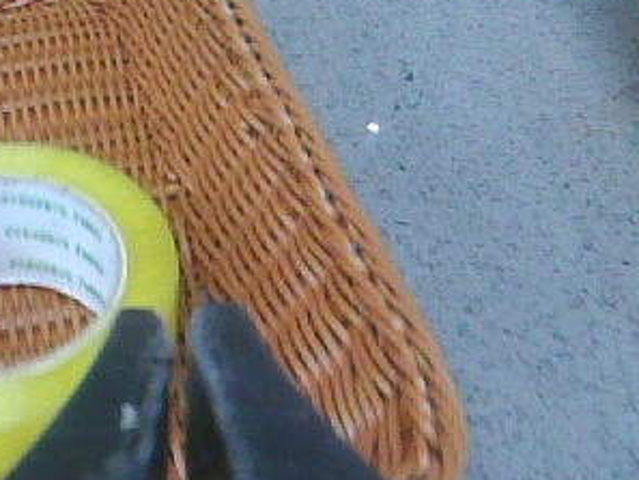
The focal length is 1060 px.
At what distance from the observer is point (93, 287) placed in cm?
33.3

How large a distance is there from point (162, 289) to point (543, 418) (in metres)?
0.14

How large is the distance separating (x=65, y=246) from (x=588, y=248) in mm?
197

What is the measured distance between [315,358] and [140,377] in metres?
0.22

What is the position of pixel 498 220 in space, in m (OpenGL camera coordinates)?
(0.067, 0.008, -0.420)

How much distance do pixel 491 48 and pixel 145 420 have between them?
0.44m

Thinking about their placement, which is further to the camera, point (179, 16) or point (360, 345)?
point (179, 16)

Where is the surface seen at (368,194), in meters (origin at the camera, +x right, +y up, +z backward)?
(0.019, 0.018, -0.421)

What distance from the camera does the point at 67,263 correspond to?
13.19 inches

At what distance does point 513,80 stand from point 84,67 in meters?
0.19

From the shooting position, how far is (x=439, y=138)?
1.477 ft

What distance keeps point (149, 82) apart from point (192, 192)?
67mm

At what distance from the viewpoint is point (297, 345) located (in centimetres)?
32.0

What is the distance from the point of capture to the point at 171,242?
304 mm

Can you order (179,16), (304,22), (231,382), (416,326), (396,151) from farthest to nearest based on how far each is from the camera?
(304,22) → (396,151) → (179,16) → (416,326) → (231,382)

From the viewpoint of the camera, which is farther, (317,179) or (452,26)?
(452,26)

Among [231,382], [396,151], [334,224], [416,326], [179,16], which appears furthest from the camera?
[396,151]

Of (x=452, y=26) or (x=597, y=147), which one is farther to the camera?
(x=452, y=26)

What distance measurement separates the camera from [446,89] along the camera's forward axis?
47.5 cm

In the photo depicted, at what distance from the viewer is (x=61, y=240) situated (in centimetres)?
32.8

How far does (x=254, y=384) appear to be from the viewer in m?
0.09

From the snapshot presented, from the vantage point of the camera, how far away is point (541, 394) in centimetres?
36.6

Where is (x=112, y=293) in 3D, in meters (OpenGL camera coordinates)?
(-0.056, -0.015, -0.289)
